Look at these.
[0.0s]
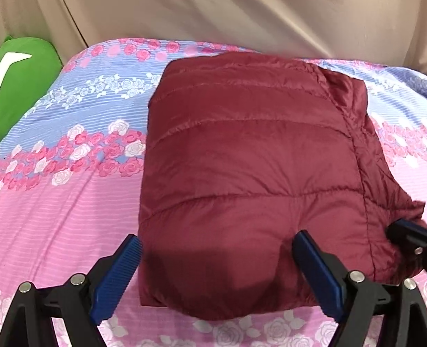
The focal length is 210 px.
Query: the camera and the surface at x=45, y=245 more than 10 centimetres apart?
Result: yes
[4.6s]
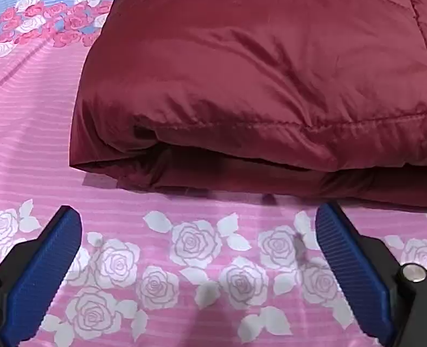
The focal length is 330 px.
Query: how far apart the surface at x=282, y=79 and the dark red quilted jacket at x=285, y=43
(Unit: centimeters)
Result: approx 1.5 centimetres
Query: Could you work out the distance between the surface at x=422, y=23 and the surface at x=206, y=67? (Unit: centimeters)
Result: Approximately 12.5 centimetres.
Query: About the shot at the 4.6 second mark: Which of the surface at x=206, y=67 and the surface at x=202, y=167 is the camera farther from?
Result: The surface at x=202, y=167 is further.
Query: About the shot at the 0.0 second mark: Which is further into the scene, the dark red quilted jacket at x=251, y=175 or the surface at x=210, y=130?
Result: The surface at x=210, y=130 is further.
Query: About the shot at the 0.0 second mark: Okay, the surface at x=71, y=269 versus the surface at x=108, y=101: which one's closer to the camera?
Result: That's the surface at x=71, y=269.
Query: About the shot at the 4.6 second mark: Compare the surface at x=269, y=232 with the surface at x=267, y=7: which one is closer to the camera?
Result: The surface at x=267, y=7 is closer.
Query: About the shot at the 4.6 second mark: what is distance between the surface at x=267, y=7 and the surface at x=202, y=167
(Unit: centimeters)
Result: About 7.9 centimetres apart.
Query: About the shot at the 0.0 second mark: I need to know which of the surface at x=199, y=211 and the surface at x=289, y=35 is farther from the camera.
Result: Farther: the surface at x=289, y=35
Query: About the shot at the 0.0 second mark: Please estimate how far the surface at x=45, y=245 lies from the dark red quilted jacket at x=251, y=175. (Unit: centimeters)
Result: About 23.2 centimetres apart.
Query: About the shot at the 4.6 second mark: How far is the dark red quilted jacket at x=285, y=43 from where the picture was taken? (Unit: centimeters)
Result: It's about 12.5 centimetres away.
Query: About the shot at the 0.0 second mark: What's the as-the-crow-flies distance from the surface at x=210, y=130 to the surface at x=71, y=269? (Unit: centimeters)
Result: The distance is about 18.8 centimetres.
